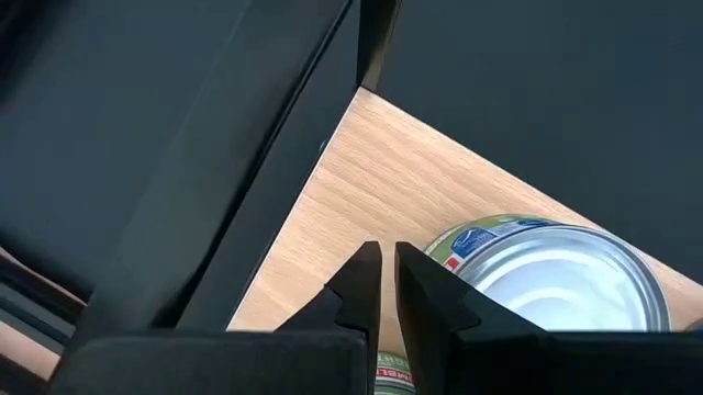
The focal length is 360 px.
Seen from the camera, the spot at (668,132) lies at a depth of 18.9 cm.
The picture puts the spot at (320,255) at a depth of 17.9 cm.
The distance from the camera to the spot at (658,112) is 18.9 cm.
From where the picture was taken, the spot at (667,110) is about 18.9 cm away.
